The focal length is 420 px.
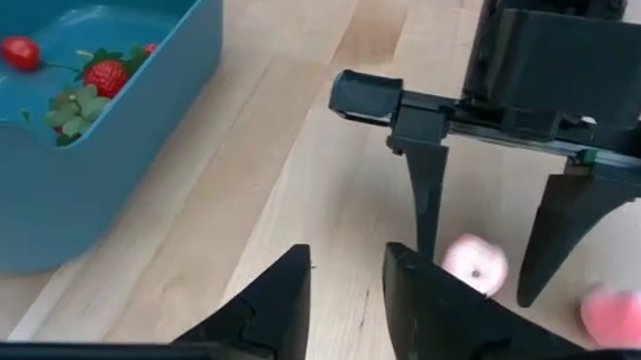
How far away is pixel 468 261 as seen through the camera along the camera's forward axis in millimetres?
215

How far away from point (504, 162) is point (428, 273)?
0.23 meters

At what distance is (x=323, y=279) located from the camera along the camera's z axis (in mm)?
233

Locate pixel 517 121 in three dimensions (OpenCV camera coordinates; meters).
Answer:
(0.093, -0.027, 0.202)

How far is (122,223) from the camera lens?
0.25 meters

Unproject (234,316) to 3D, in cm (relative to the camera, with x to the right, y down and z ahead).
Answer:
(-1.4, 2.2, 6.7)

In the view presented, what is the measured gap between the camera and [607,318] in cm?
20.3

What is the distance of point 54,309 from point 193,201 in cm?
9.4

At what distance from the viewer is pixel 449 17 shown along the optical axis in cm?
39.8

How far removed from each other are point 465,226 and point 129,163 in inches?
7.98

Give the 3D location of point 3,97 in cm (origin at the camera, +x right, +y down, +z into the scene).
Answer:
(-23.5, -6.1, 30.3)

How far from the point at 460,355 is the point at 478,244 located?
0.555ft

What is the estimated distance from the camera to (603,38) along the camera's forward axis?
0.13 meters

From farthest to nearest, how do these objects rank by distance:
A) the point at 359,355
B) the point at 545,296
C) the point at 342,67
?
the point at 342,67 → the point at 545,296 → the point at 359,355

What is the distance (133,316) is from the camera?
0.21 metres

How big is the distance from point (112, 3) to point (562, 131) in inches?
14.31

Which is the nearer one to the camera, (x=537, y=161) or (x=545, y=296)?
(x=545, y=296)

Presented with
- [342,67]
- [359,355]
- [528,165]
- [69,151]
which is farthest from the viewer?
[342,67]

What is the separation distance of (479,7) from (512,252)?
0.867 feet

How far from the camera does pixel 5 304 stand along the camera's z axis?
8.42 inches

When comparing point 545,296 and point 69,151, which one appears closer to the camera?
point 69,151

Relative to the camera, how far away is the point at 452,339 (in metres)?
0.06

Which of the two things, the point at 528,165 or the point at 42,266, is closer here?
the point at 42,266
